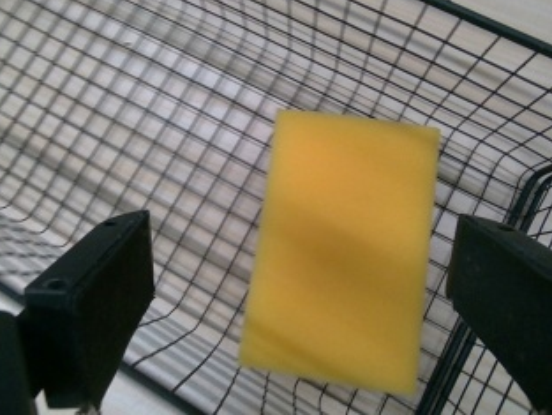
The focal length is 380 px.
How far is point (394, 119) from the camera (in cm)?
19.8
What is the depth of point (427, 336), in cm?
17.9
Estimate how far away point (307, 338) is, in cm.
14.1
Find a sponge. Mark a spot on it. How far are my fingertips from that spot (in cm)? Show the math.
Where the fingertips would meet: at (292, 225), depth ≈ 11.2 cm
Sponge: at (341, 251), depth ≈ 14.7 cm
Forward = object depth − fingertip depth = 14.7 − 11.2 = 3.5 cm
Right of the fingertips ≈ 2.2 cm
Down from the fingertips ≈ 1.2 cm
Distance = √(forward² + right² + down²) = √(3.5² + 2.2² + 1.2²) = 4.3 cm
